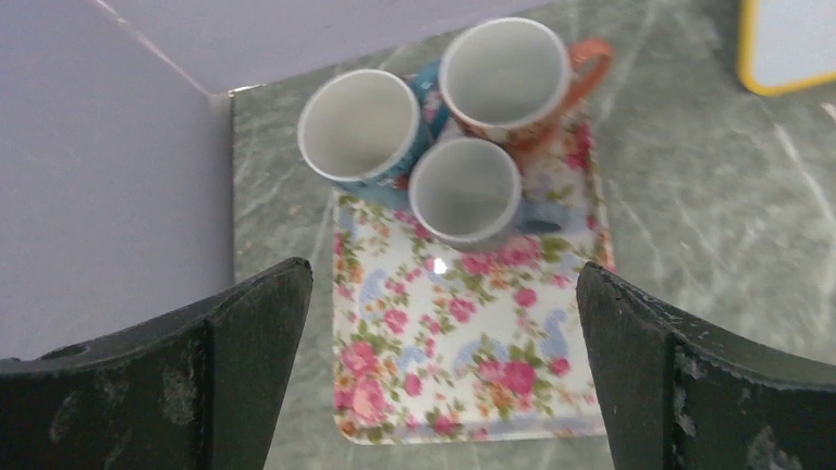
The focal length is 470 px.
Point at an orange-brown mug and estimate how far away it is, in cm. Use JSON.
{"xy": [506, 73], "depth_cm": 34.1}
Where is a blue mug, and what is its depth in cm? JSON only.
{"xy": [359, 127], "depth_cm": 34.3}
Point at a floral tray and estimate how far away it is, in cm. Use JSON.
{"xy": [479, 394], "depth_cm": 34.1}
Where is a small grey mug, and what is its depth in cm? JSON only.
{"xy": [465, 189], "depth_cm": 31.3}
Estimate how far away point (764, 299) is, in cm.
32.3
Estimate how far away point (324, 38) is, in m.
0.444
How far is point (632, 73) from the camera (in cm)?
39.3
